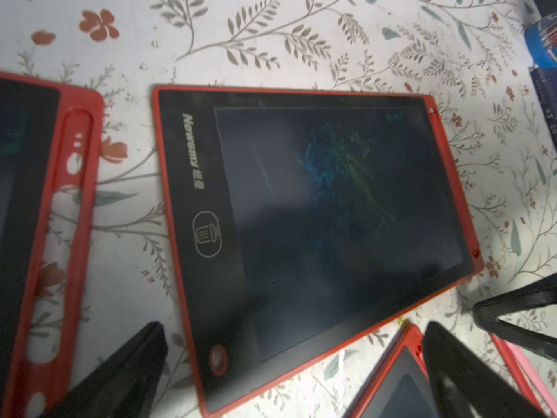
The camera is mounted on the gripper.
**What's the along-axis gap between the gripper tips and the writing tablet seen at (320, 223) (cm)? Return JSON.**
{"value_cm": 7}

**Is the writing tablet seen at (320, 223) positioned to the left or right of the gripper in this frame? Return JSON.**
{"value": "right"}

